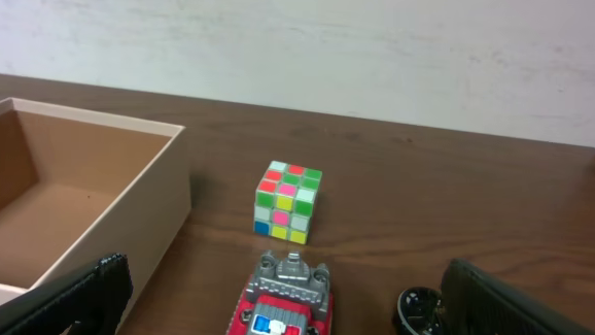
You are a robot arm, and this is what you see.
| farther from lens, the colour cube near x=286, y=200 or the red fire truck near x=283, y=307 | The colour cube |
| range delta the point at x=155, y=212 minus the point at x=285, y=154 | -21 cm |
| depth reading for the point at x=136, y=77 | 60 cm |
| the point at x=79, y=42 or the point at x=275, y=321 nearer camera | The point at x=275, y=321 |
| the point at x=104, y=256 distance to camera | 21 cm |
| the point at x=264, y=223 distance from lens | 33 cm |
